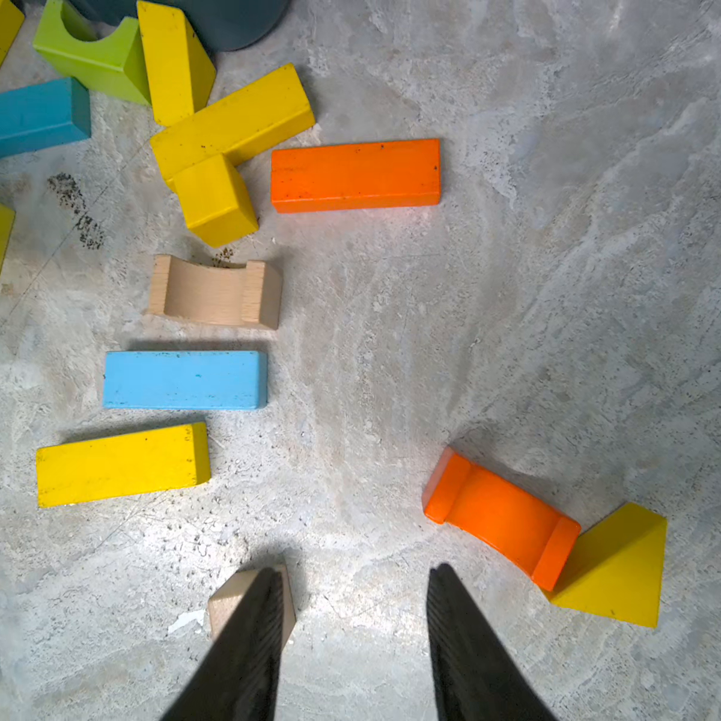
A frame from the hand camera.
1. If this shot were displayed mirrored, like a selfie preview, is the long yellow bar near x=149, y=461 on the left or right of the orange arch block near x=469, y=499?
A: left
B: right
B
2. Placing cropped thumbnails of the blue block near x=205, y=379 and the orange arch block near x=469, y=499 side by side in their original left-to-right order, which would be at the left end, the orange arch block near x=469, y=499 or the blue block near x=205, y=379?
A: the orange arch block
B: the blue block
B
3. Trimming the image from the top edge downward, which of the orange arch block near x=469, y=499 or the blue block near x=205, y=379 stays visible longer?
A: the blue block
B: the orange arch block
B
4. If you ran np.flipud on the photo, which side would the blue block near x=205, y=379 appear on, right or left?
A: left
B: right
A
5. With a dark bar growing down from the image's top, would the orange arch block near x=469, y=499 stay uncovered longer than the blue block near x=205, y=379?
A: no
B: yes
B
